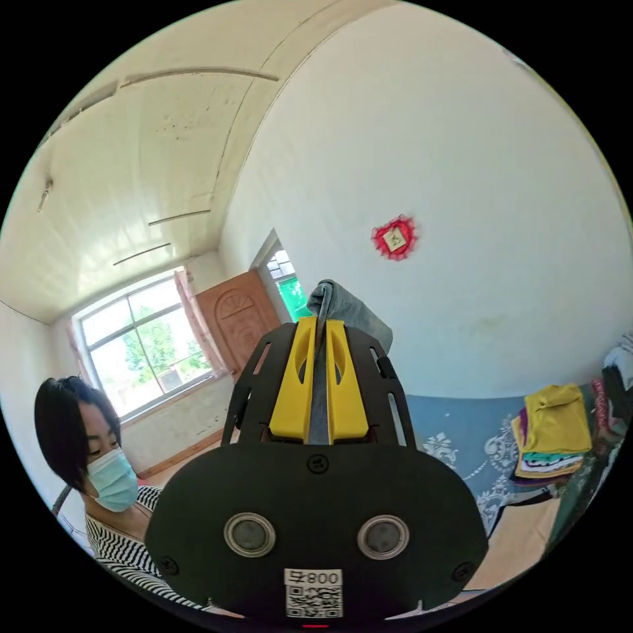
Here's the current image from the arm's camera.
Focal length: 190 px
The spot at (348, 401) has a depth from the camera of 0.07 metres.
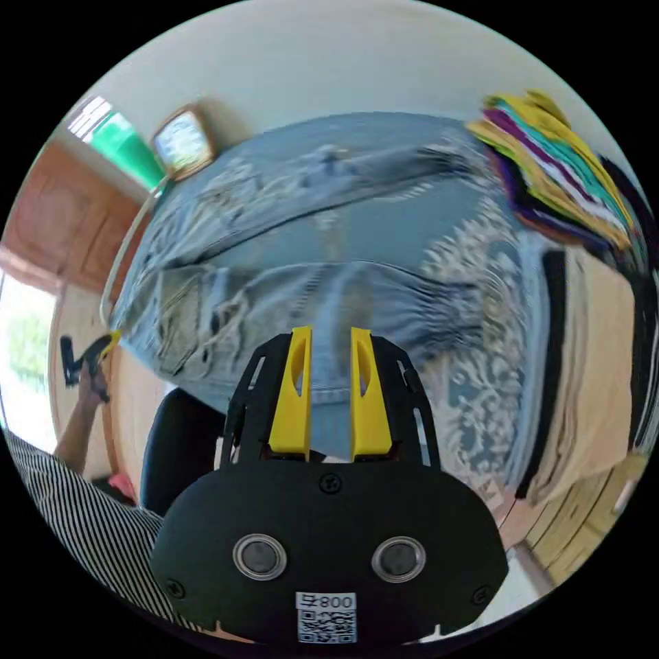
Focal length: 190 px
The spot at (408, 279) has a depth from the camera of 0.29 metres.
